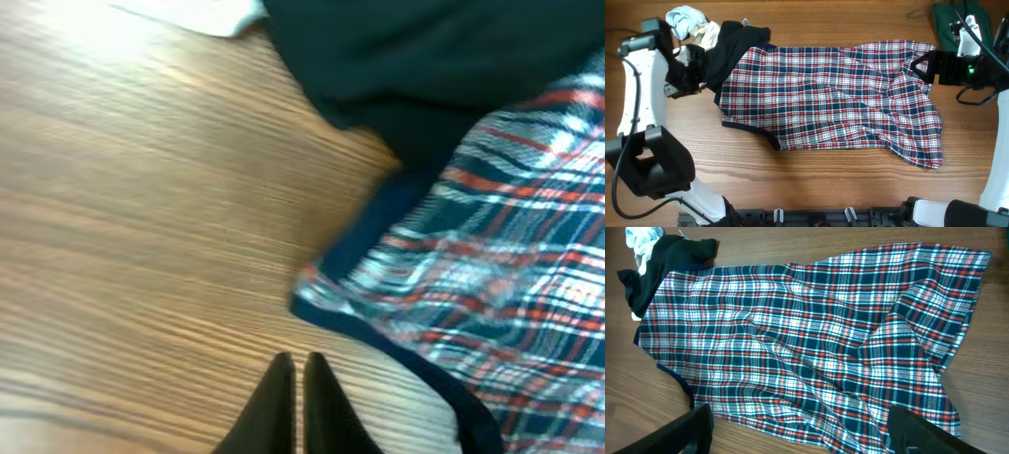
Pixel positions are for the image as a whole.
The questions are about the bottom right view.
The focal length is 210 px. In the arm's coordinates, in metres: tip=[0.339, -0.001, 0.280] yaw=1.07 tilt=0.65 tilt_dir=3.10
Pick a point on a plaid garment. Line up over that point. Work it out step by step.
Plaid garment: at (813, 334)
Going straight down, the gripper lands at: (857, 381)
Offset right in the picture ≈ -0.083 m
Offset up in the picture ≈ 0.090 m
Picture right, in the arm's axes = (cos(yaw), sin(yaw)) = (cos(1.07), sin(1.07)) = (0.480, 0.877)
Picture up, in the arm's axes = (-sin(yaw), cos(yaw)) = (-0.877, 0.480)
Move = offset right * picture right + offset up * picture up = -0.083 * (0.480, 0.877) + 0.090 * (-0.877, 0.480) = (-0.119, -0.030) m
New position = tip + move = (0.339, -0.001) + (-0.119, -0.030) = (0.220, -0.031) m
Length of the move = sqrt((-0.119)^2 + (-0.030)^2) = 0.123 m
Lined up already (within 0.02 m)? 0.123 >= 0.02, so no
